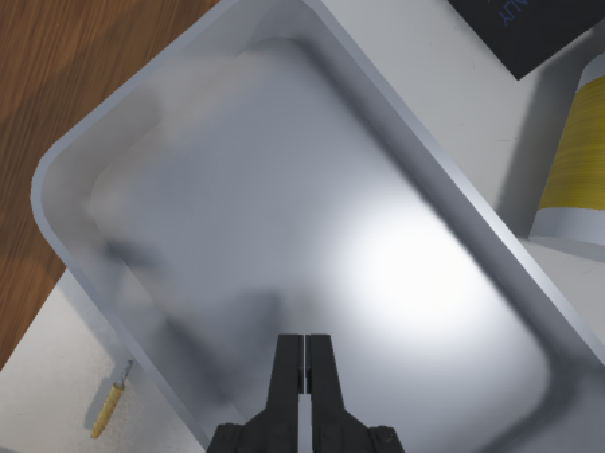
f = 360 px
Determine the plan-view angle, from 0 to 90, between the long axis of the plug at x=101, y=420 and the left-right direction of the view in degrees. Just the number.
64

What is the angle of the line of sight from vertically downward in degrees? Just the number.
2

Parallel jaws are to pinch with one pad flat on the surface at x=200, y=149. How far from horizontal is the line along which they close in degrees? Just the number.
90

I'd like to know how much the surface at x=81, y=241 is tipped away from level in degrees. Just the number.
90

